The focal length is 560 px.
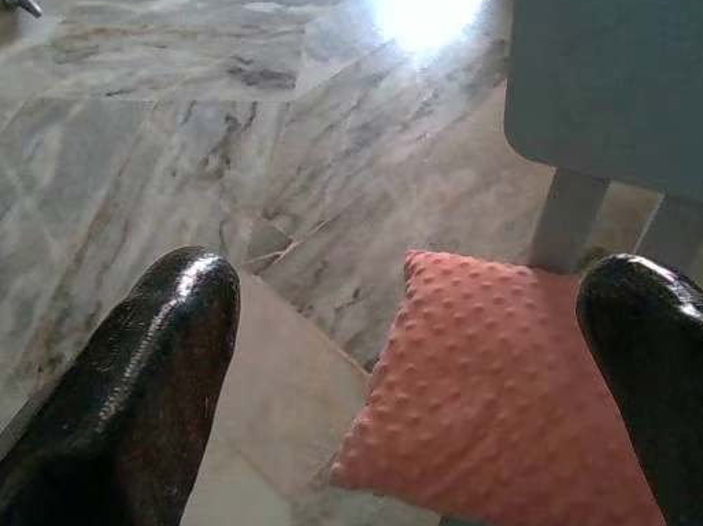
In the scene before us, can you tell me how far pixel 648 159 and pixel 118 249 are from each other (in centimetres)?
88.9

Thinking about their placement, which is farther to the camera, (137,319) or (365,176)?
(365,176)

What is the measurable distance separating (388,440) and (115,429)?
406mm

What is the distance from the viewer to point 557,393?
0.428 m

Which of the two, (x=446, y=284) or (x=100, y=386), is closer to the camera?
(x=100, y=386)

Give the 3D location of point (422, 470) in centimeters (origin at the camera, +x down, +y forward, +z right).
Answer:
(15.8, 43.0, 5.5)

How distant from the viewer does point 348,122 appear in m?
1.193

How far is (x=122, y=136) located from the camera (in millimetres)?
1207

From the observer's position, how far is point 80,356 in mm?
71

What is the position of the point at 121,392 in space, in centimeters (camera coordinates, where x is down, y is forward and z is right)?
(1.4, 6.4, -2.6)

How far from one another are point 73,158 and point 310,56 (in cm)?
57.8

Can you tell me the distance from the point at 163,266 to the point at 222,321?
0.013 m

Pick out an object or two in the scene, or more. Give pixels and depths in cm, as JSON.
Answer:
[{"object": "pillow", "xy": [510, 421], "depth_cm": 42.5}]

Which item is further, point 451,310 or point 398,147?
point 398,147

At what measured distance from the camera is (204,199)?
42.72 inches

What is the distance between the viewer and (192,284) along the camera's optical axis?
0.286 ft

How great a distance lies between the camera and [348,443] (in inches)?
18.48

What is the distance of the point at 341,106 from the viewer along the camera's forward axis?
48.24 inches
